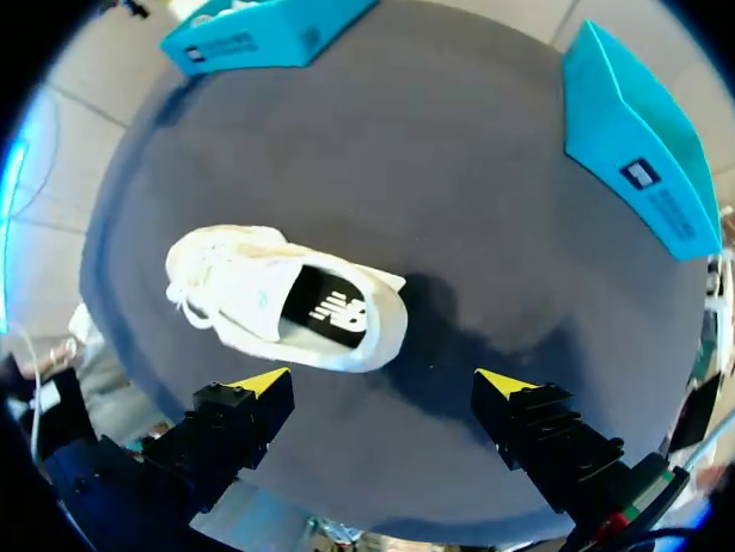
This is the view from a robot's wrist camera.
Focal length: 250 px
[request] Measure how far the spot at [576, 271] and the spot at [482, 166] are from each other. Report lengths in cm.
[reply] The distance is about 17.7 centimeters.
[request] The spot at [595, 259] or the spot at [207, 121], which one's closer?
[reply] The spot at [595, 259] sits closer.
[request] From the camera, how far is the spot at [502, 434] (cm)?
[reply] 7.0 centimeters from the camera.
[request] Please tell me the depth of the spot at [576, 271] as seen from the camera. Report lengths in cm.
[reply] The camera is 23.3 centimeters from the spot at [576, 271].
